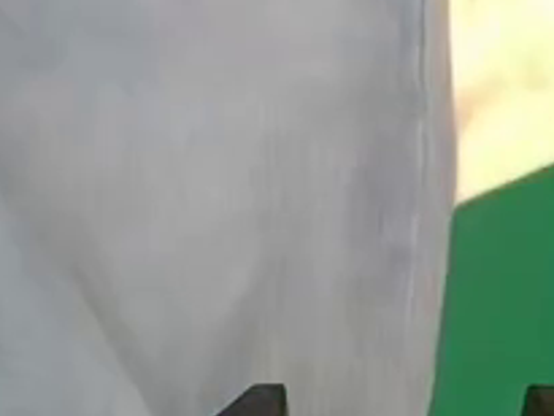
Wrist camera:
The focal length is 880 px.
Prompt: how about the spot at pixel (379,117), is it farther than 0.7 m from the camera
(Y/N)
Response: N

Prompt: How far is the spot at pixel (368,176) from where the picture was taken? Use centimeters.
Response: Maybe 33.1 cm.

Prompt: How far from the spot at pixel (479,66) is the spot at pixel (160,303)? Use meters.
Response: 0.157 m

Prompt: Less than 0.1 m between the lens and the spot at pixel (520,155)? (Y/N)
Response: N

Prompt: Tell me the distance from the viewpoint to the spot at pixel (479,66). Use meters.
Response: The spot at pixel (479,66) sits about 0.350 m away.

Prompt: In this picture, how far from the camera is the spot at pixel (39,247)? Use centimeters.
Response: Around 29.4 cm.

